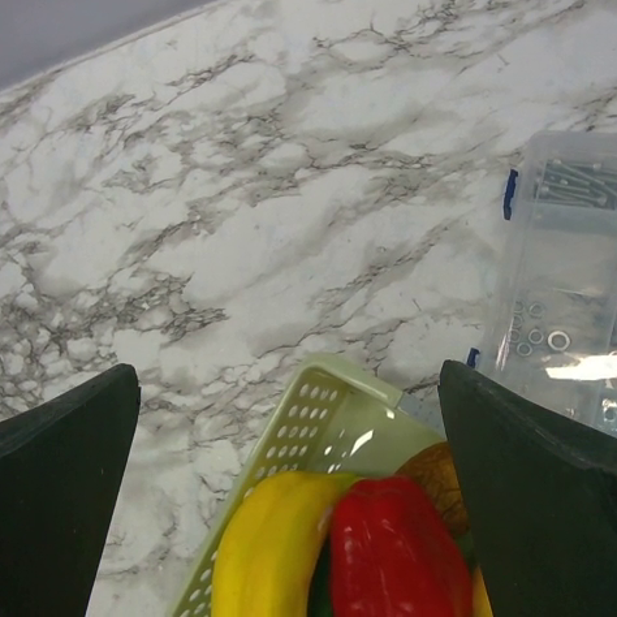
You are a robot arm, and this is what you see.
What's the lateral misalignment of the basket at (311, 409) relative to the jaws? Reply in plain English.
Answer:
Should be 9 millimeters to the right.
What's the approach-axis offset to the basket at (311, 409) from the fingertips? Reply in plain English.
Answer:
Around 87 millimeters forward.
